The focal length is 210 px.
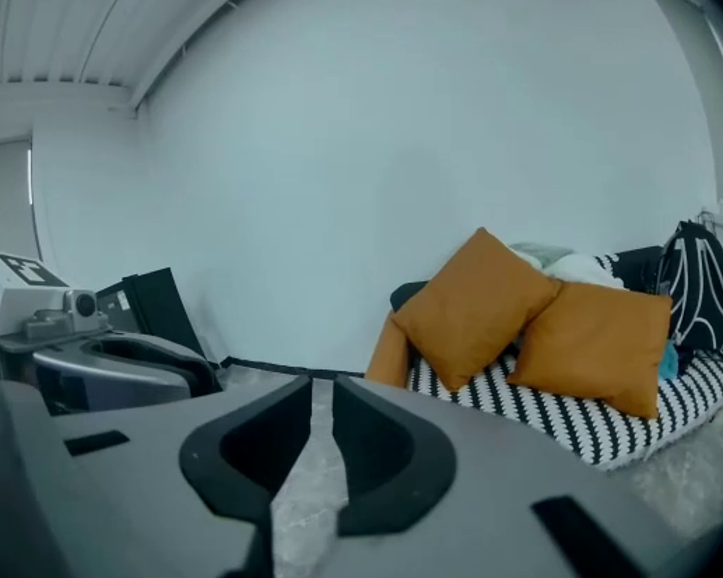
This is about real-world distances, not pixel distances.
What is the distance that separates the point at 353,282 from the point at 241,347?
1.14m

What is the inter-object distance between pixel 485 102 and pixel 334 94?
65.4cm

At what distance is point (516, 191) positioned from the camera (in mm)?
724

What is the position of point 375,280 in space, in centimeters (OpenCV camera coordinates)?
(6.8, -4.0, 101.4)

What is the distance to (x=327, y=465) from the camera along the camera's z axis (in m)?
0.83

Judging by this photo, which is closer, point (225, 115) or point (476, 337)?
point (476, 337)

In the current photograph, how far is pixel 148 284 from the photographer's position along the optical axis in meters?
0.84

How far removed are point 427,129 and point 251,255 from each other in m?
1.14

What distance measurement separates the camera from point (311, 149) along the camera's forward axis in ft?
2.81

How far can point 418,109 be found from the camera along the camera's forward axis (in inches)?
27.53

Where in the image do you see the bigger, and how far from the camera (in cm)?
(474, 304), 70.3 cm

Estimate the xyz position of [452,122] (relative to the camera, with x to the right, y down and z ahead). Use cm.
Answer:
(39.1, -65.6, 69.1)

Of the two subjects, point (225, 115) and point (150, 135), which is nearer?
point (225, 115)

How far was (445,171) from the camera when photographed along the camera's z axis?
0.77 meters

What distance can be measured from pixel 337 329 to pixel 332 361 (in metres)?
0.25

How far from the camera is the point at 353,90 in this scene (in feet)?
2.34

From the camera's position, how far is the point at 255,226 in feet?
3.54
